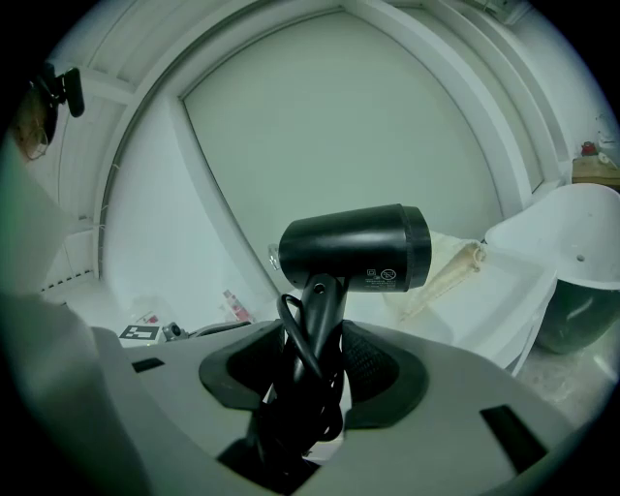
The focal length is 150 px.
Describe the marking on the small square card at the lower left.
It has a black-and-white blocky pattern, like a printed marker tag.
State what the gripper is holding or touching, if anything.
The gripper is holding a black hair dryer by its handle.
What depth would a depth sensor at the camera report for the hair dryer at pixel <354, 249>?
I'd estimate 114mm.
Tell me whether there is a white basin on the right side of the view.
Yes, there is.
